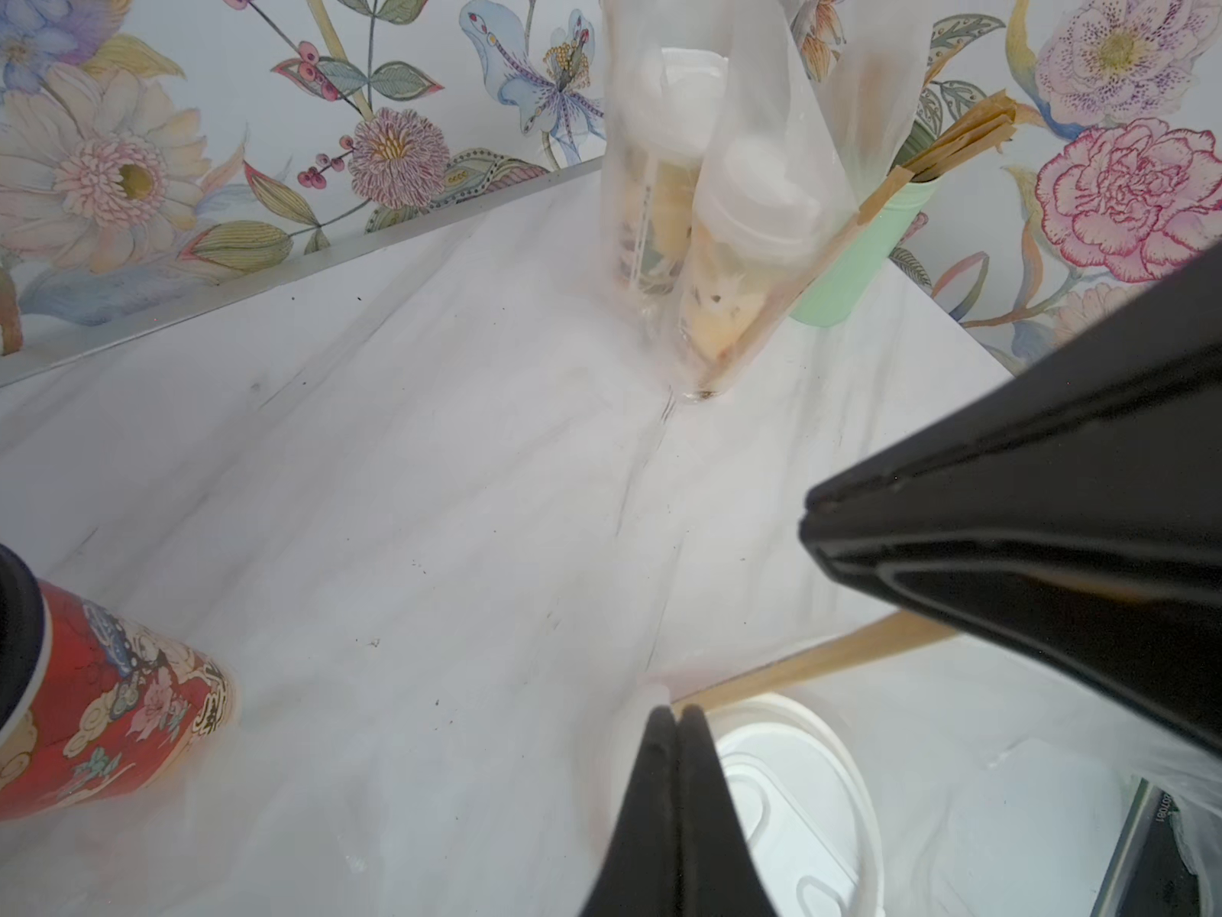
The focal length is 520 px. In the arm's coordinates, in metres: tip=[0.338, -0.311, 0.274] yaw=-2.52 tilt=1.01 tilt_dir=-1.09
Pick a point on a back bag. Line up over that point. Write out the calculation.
Back bag: pixel (746, 199)
Going straight down, the gripper lands at: (583, 759)
Gap right in the image ≈ 0.052 m
Gap up in the image ≈ 0.248 m
Image right, in the arm's axes = (cos(yaw), sin(yaw)) = (cos(-2.52), sin(-2.52)) = (-0.813, -0.582)
Image up, in the arm's axes = (-sin(yaw), cos(yaw)) = (0.582, -0.813)
Move = gap right × image right + gap up × image up = 0.052 × (-0.813, -0.582) + 0.248 × (0.582, -0.813) = (0.102, -0.232) m
New position = tip + move = (0.338, -0.311) + (0.102, -0.232) = (0.440, -0.543) m
Length of the move = √(0.102² + (-0.232)²) = 0.253 m
Lined up to begin with (within 0.02 m)? 0.253 ≥ 0.02, so no
